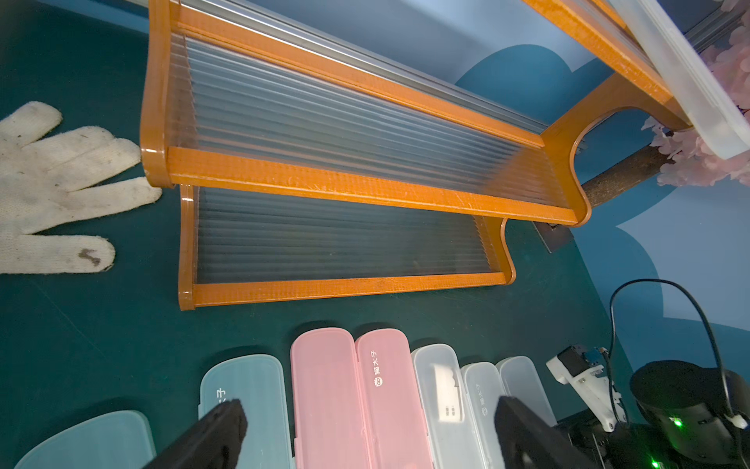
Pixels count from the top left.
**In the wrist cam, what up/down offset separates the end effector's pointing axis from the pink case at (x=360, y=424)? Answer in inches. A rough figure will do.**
down 8 inches

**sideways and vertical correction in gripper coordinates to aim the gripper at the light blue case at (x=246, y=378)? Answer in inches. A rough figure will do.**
left 5 inches / down 5 inches

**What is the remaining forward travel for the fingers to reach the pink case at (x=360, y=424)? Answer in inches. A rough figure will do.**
5 inches

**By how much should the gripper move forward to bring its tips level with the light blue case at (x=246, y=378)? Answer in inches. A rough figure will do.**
4 inches

